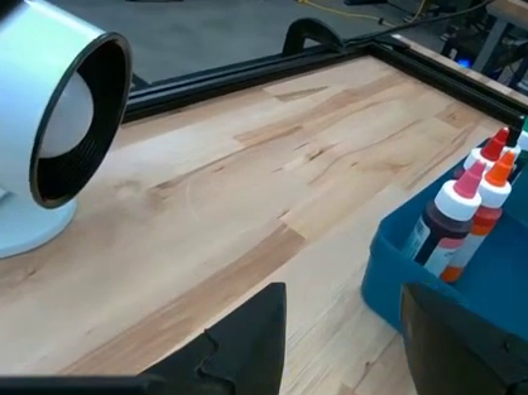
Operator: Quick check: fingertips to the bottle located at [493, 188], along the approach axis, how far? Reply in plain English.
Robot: 182mm or so.
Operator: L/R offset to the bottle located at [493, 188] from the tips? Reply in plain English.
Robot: Just about 118mm to the right.
